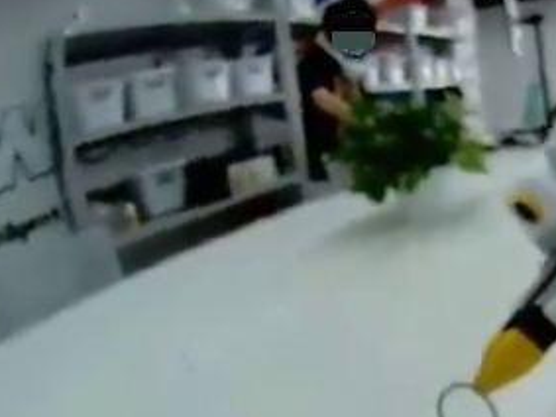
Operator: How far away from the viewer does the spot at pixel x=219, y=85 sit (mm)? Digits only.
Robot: 2353
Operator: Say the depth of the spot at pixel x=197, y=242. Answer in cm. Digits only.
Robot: 284.0
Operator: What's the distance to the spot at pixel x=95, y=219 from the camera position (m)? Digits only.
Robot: 2.164
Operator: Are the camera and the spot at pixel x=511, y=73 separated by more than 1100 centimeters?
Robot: No.
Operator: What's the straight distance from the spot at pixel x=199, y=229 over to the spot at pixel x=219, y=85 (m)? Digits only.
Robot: 0.977
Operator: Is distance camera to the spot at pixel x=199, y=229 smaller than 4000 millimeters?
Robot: Yes.
